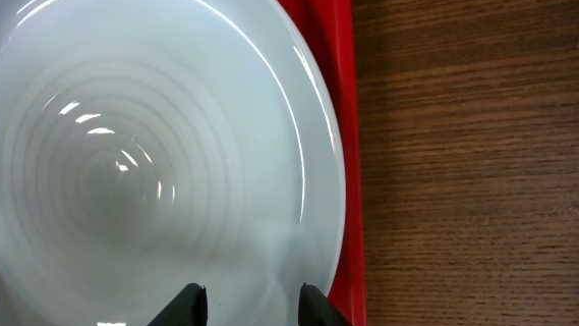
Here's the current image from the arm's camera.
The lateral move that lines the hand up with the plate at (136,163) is 5 centimeters left.
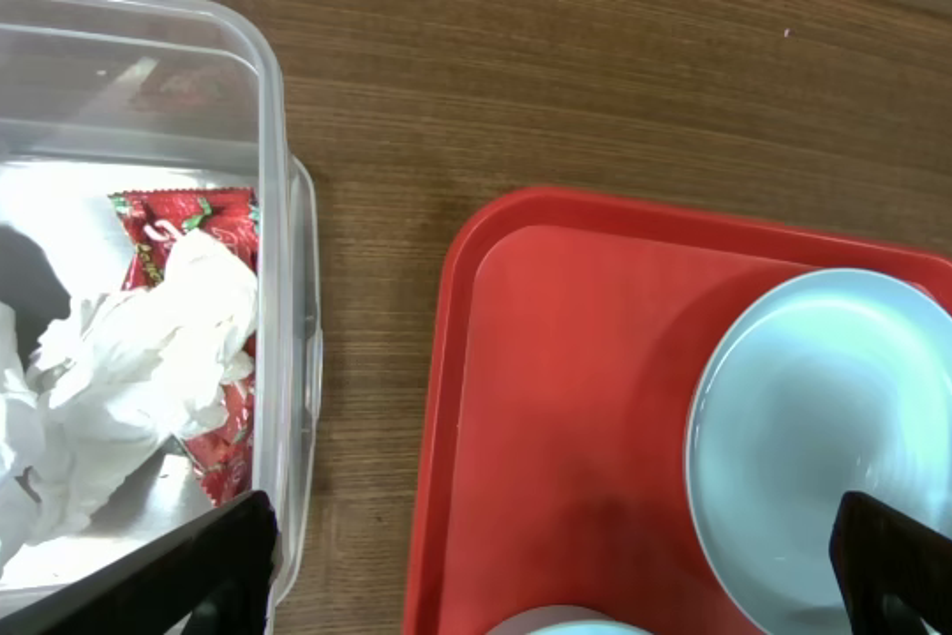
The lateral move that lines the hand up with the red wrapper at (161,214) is 15 centimeters left.
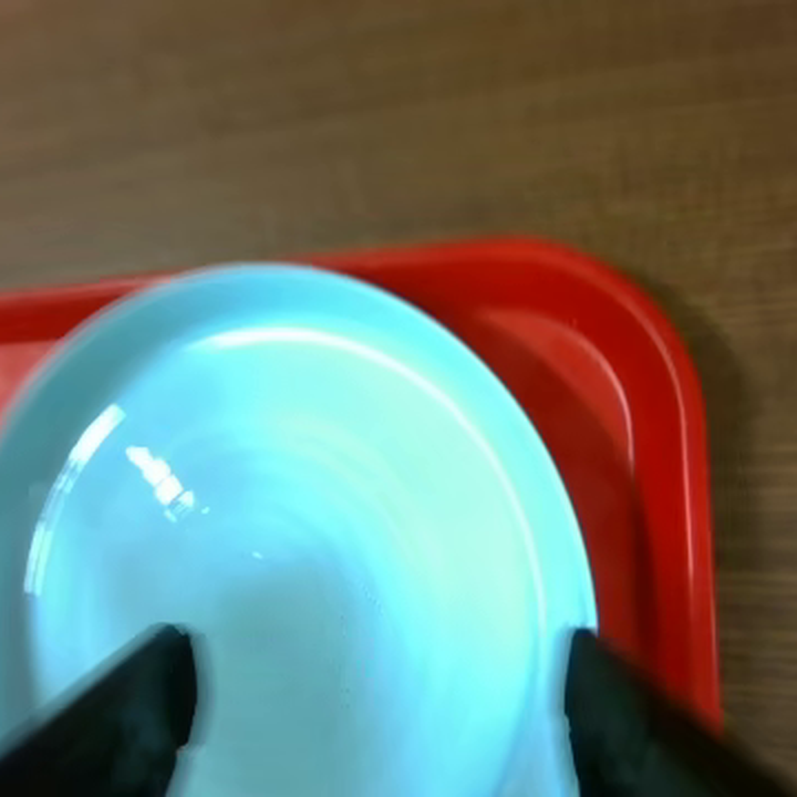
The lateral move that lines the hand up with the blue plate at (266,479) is 3 centimeters left.
